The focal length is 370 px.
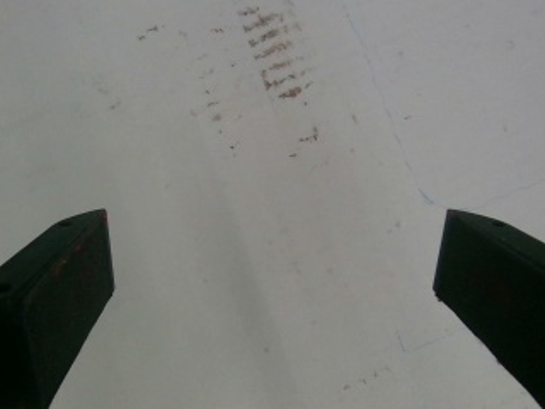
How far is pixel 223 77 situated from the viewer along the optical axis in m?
0.251

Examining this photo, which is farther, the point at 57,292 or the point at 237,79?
the point at 237,79

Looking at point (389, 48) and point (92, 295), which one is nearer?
point (92, 295)

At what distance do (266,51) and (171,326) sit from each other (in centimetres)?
19.5

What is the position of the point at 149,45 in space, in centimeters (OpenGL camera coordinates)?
(-8.4, 10.9, -24.5)

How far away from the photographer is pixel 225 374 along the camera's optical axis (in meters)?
0.229

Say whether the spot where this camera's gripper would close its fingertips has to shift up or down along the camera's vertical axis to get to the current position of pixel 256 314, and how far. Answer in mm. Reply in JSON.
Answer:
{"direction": "down", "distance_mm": 64}

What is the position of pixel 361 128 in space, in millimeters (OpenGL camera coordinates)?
(61, 53, -265)

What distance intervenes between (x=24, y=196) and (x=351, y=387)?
0.241 metres

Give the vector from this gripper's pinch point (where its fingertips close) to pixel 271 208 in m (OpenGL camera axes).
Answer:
(0.001, 0.004, -0.134)

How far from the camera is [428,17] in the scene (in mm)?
284

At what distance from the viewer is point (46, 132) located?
227 mm

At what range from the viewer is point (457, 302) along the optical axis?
9.5cm

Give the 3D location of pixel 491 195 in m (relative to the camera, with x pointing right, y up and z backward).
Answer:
(0.154, 0.007, -0.276)

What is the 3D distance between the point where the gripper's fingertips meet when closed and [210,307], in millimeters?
138

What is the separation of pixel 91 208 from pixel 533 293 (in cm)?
22.5

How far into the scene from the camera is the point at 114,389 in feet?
0.709

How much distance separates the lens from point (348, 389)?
0.791ft

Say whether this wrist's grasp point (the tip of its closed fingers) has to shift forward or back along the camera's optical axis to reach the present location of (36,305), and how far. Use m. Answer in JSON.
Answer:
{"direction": "back", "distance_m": 0.055}

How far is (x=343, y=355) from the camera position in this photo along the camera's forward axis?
243 millimetres

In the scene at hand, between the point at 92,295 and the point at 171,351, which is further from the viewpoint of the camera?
the point at 171,351

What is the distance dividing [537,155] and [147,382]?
1.021 ft

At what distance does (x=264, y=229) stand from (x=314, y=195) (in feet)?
0.134

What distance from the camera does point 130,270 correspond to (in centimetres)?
22.6

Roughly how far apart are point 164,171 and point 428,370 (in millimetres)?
217
